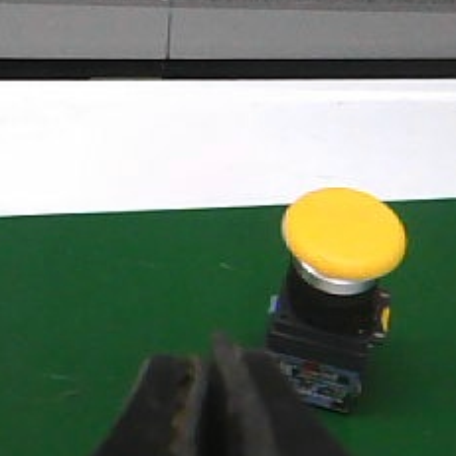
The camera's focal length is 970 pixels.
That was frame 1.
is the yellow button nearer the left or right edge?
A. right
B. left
A
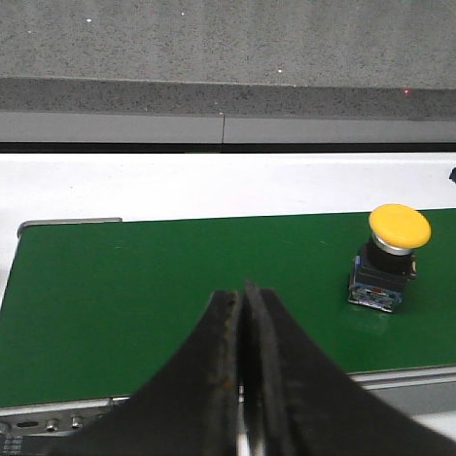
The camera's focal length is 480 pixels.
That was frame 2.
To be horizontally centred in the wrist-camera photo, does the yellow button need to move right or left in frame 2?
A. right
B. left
B
